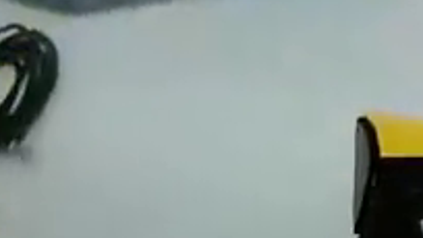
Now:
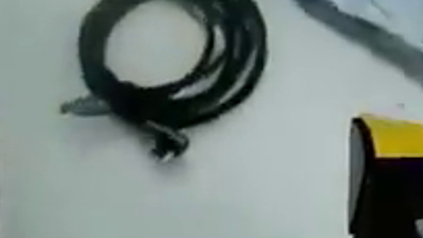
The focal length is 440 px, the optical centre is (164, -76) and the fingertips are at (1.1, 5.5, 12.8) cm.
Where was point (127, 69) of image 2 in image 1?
out of view
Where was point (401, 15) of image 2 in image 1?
out of view
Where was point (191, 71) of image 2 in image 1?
[12, 91]
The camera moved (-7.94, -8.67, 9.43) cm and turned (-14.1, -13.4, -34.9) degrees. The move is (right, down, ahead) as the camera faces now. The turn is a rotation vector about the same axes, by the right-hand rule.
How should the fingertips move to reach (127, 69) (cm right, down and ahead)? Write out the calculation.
Same point in image 1: out of view, so can't triangulate
Depth ≈ 23.1 cm
Right of the camera ≈ -2.0 cm
Down from the camera ≈ 8.0 cm
From the fingertips = (right, down, depth) - fingertips = (-2.0, 8.0, 23.1) - (1.1, 5.5, 12.8) = (-3.1, 2.5, 10.3) cm
Between the fingers? no
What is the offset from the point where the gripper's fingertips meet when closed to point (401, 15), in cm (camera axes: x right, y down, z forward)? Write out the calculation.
Same point in image 1: out of view, so can't triangulate
Depth ≈ 20.9 cm
Right of the camera ≈ 12.8 cm
Down from the camera ≈ 4.9 cm
From the fingertips = (right, down, depth) - fingertips = (12.8, 4.9, 20.9) - (1.1, 5.5, 12.8) = (11.7, -0.6, 8.1) cm
Between the fingers? no
